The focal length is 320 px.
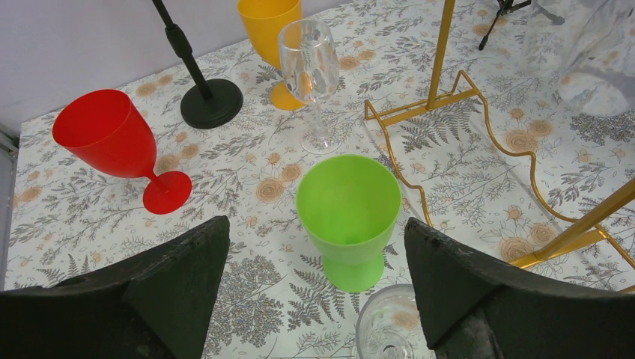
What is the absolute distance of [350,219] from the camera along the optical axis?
1.067 ft

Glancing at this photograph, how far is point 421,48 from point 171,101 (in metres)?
0.471

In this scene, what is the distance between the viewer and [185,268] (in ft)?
0.334

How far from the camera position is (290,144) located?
0.504m

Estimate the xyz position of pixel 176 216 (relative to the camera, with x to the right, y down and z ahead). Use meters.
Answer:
(-0.204, 0.048, 0.458)

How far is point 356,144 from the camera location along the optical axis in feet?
1.604

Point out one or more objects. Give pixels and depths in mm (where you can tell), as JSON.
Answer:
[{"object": "clear glass", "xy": [389, 329]}, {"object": "green goblet", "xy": [348, 209], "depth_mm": 320}]

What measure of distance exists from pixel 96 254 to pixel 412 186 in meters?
0.443

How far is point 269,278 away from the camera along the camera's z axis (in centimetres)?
39.6

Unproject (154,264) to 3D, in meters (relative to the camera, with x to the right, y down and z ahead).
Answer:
(-0.045, 0.022, 0.088)

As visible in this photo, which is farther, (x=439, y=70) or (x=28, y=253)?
(x=28, y=253)

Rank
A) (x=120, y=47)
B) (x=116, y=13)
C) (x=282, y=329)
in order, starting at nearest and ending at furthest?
1. (x=282, y=329)
2. (x=116, y=13)
3. (x=120, y=47)

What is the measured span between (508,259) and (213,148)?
44.3cm

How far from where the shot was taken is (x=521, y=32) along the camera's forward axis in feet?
1.896

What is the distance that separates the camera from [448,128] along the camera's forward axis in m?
0.485

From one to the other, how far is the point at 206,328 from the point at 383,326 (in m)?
0.274

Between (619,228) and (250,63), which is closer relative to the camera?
(619,228)

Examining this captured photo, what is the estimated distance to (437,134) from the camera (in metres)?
0.481
